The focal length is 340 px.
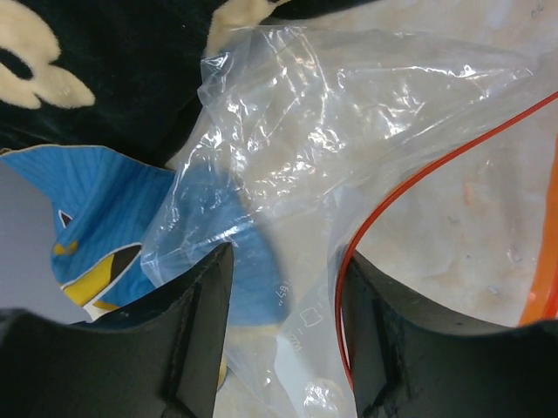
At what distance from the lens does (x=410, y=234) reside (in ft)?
0.76

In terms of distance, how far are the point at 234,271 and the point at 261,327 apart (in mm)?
55

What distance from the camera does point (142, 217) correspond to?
1.104ft

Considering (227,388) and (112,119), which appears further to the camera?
(227,388)

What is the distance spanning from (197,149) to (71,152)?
11.9cm

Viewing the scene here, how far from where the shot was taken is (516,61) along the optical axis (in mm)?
188

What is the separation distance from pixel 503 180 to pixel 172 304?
0.20 metres

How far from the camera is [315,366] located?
28.7 cm

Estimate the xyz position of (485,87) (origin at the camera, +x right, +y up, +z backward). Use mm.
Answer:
(119, 72, -198)

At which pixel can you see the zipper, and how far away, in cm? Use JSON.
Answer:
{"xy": [409, 183], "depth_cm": 22.9}

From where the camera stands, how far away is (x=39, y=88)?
0.25m

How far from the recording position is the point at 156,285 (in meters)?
0.32

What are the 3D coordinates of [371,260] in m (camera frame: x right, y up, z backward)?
(0.065, -0.038, -0.250)

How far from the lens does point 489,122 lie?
198 mm

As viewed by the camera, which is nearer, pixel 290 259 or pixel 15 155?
pixel 290 259

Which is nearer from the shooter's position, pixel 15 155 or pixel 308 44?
pixel 308 44

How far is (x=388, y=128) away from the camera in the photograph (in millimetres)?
237

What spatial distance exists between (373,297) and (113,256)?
0.29 m
